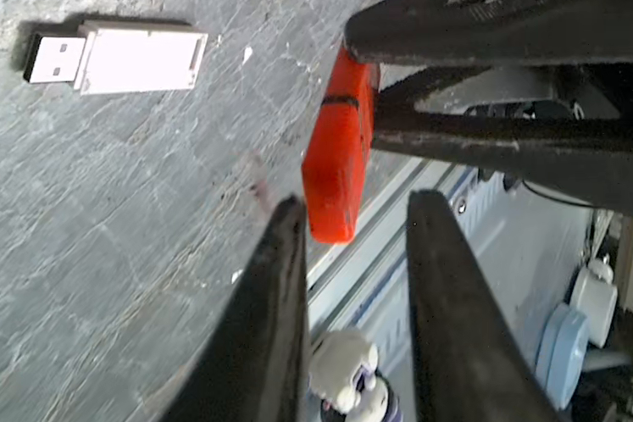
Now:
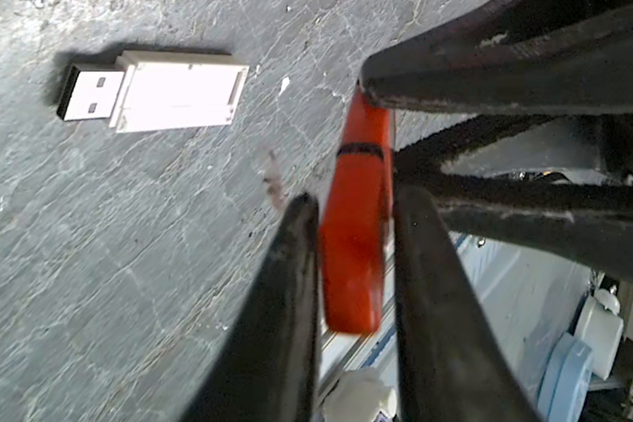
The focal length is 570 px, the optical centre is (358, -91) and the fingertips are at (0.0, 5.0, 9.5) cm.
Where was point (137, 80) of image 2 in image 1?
[98, 46]
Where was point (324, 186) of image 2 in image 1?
[303, 139]
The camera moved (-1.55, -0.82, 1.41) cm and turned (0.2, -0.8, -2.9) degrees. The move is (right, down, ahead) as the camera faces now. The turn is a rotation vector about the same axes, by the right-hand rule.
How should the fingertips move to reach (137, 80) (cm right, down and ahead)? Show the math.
Same point in image 1: (98, 46)
Lens distortion: small
Without the rotation = (98, 46) rotated by (-0.2, 0.8, 2.9) degrees = (101, 34)
Disparity in y = 34 − 80 = -46 px
Pixels from centre = 34 − (-91) = 125 px
Depth = (focal length × move down − pixels from centre × move ahead) / disparity = (570 × (-0.82) − 125 × 1.41) / (-46) = (-467.4 − 176.25) / (-46) = -643.65 / (-46) = 14.0 cm
Right of the camera ≈ -5.4 cm
Down from the camera ≈ 4.0 cm
Offset = (right, down, depth) − fingertips = (-5.4, 4.0, 14.0) − (0.0, 5.0, 9.5) = (-5.4, -1.0, 4.5) cm
Is that point where the fingertips would close? no
